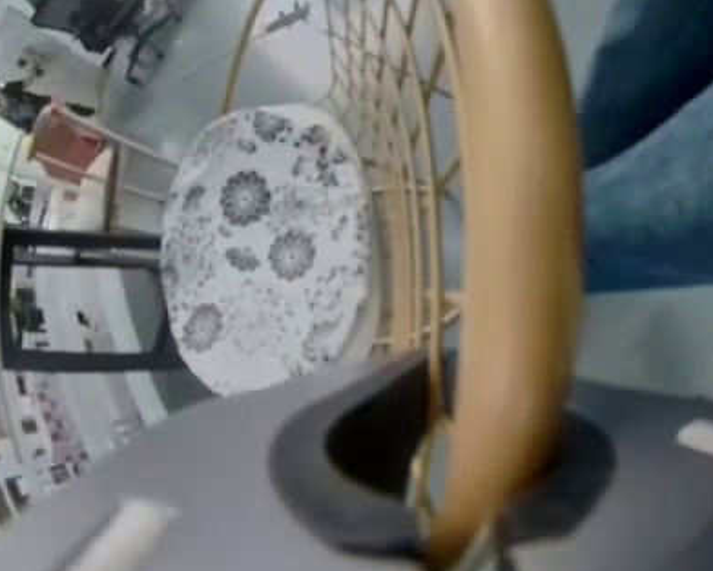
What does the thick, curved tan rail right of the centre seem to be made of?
It seems to be made of wood, or something like rattan.
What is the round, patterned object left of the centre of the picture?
A seat cushion
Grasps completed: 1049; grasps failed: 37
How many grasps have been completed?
1049 grasps
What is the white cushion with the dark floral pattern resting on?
It is resting on the seat of a tan chair with a lattice back.
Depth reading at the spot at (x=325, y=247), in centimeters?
35.0 cm.
